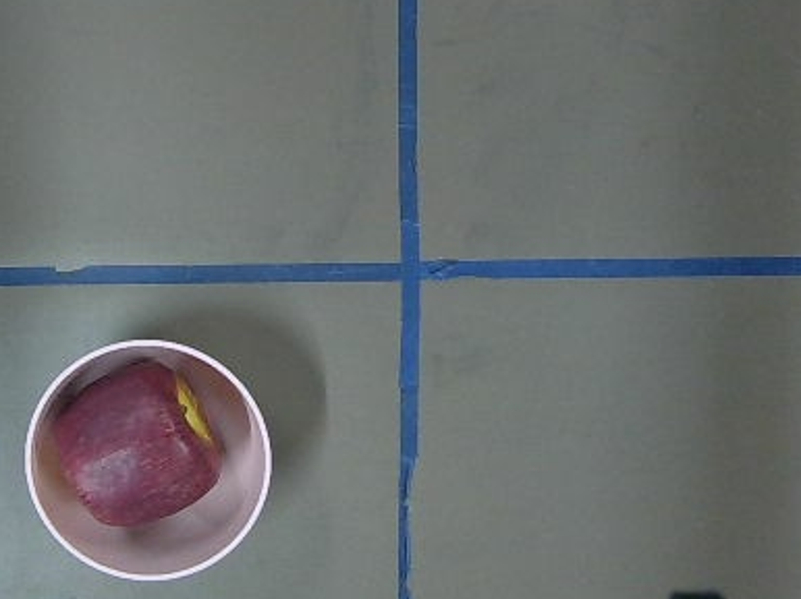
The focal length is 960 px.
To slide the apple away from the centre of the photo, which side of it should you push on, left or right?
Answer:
Right
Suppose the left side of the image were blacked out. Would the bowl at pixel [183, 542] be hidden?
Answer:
Yes
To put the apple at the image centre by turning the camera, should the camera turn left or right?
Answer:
Left
